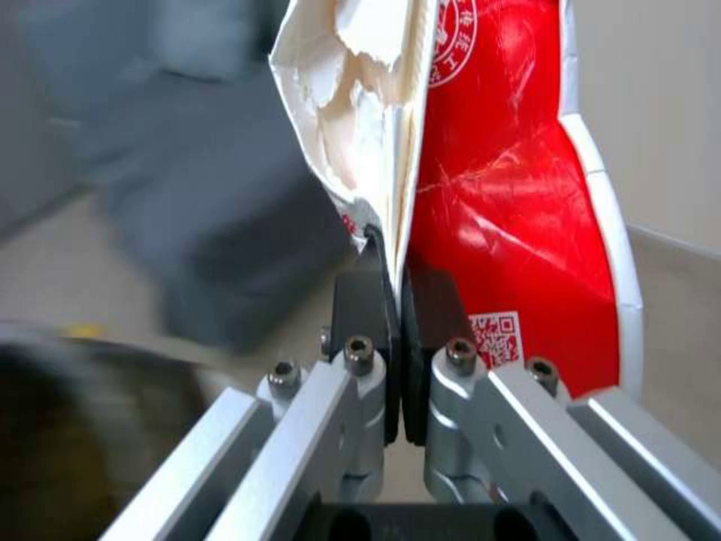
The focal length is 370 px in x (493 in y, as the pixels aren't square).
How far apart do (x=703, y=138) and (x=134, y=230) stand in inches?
40.76

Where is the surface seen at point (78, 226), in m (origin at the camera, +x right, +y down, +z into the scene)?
(-1.102, -0.139, 1.418)

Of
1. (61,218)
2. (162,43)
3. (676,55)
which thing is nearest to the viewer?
(676,55)

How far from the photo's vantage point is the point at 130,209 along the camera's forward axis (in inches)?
27.61

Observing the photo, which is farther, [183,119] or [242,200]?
[183,119]

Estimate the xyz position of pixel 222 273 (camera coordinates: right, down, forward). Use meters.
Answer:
(-0.271, 0.000, 0.716)

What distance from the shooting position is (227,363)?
0.830 meters

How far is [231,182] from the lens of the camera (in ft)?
2.308

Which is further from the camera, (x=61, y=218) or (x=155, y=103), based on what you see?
(x=61, y=218)

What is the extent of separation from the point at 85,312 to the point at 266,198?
732mm

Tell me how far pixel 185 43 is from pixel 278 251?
0.672 metres

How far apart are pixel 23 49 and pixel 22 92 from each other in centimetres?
12.1

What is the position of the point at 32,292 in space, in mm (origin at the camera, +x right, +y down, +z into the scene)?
(-1086, 45, 1203)

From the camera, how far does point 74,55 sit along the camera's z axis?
1447 millimetres

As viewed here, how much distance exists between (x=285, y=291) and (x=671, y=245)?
842 millimetres

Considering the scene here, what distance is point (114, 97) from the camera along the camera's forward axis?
121.9 centimetres

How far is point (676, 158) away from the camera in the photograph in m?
0.703

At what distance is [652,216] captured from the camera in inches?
30.55

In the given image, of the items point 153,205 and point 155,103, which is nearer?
point 153,205

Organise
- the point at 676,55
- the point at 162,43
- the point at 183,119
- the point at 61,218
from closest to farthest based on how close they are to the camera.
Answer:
the point at 676,55
the point at 183,119
the point at 162,43
the point at 61,218

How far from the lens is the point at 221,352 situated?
848 millimetres

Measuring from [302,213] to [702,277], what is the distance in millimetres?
791

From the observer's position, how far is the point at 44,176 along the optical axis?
1.613 meters
